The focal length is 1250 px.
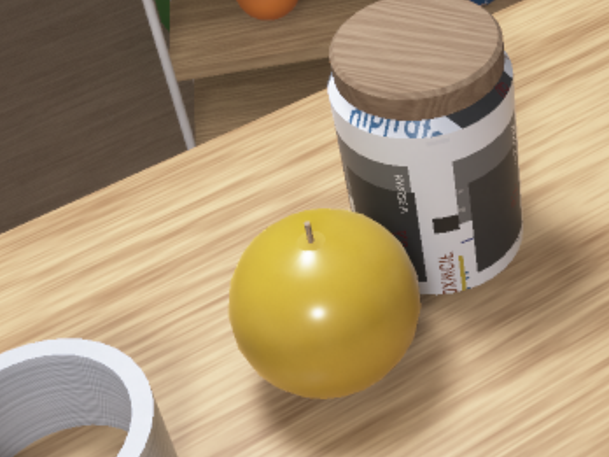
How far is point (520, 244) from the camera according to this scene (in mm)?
596

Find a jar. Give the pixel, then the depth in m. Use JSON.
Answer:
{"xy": [431, 133], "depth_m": 0.507}

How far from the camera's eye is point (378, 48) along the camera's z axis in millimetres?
522

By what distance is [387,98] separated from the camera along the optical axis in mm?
501

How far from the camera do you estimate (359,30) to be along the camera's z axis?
533mm

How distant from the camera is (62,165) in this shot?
6.394 feet

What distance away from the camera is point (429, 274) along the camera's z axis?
56.5cm
